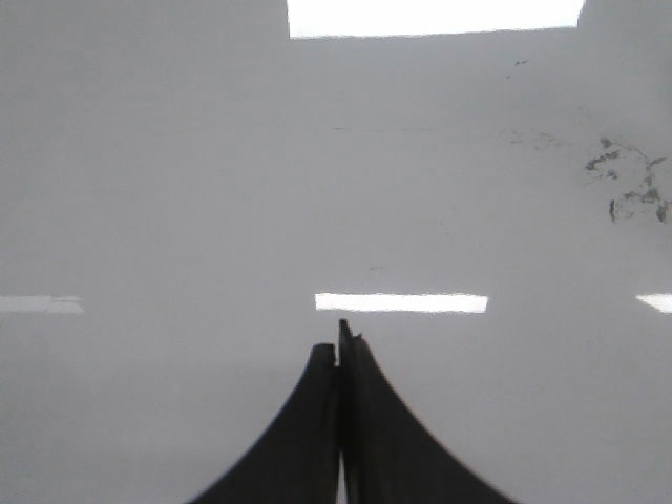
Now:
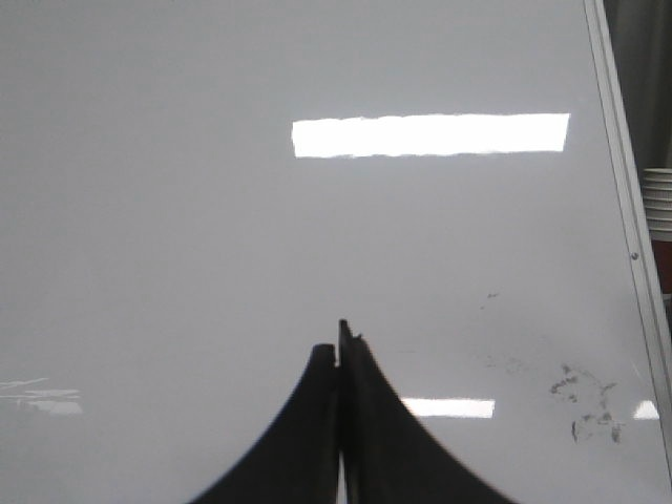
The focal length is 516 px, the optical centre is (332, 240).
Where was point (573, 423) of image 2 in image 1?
[612, 202]
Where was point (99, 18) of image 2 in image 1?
out of view
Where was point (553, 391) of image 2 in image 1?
[590, 167]
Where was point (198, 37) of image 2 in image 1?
out of view
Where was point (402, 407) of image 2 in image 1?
on the gripper
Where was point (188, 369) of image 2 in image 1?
[155, 156]
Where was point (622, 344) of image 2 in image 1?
out of view
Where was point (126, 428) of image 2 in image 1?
[86, 223]
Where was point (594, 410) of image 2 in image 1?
[638, 187]
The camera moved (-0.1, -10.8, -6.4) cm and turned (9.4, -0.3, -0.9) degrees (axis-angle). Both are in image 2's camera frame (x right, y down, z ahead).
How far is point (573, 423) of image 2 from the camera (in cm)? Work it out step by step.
Same point in image 1: (612, 202)
Lens distortion: small
Without the rotation = (612, 202) rotated by (-9.4, 0.3, 0.9) degrees = (616, 291)
Parallax in y = 291 - 423 = -132 px
Pixels from centre = 291 - 240 = 51 px
Depth = (focal length · move down - pixels from centre · move ahead) / parallax = (516 · (-10.8) - 51 · (-6.4)) / (-132) = (-5572.8 - (-326.4)) / (-132) = -5246.4 / (-132) = 39.7 cm
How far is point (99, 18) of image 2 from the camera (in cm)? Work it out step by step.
Same point in image 1: out of view, so can't triangulate
Depth ≈ 53.9 cm
